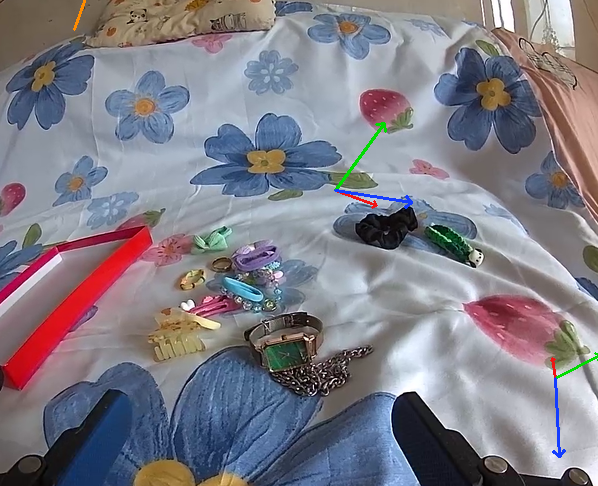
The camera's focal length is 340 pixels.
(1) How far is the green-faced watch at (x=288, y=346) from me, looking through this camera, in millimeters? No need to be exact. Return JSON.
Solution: {"result_mm": 219}
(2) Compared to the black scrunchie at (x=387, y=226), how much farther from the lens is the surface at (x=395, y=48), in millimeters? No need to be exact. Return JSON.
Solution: {"result_mm": 250}
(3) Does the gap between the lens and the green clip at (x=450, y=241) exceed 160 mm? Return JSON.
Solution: {"result": true}
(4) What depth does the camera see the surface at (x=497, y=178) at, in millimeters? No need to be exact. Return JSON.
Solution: {"result_mm": 582}
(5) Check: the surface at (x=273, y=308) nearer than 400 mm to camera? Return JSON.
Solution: {"result": true}
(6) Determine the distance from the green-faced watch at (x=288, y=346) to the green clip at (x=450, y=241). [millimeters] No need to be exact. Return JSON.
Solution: {"result_mm": 232}
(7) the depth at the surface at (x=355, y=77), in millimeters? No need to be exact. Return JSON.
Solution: {"result_mm": 660}
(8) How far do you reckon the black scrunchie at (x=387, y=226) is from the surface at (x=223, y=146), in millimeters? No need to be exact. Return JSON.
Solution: {"result_mm": 418}
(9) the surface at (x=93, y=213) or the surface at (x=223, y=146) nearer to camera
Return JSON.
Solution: {"result": "surface at (x=93, y=213)"}
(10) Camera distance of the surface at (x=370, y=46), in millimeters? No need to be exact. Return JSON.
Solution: {"result_mm": 645}
